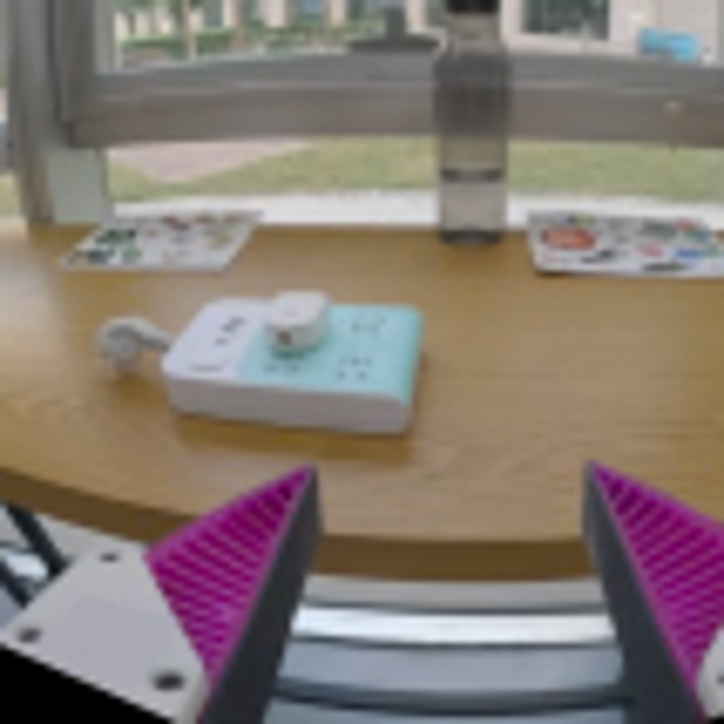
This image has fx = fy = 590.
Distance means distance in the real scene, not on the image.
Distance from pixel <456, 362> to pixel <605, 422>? 4.4 inches.
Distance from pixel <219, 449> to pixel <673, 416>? 10.6 inches.
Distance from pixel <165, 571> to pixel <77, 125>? 29.8 inches.
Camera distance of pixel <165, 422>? 14.2 inches.
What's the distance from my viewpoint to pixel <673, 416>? 12.7 inches.
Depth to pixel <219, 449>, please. 13.3 inches.
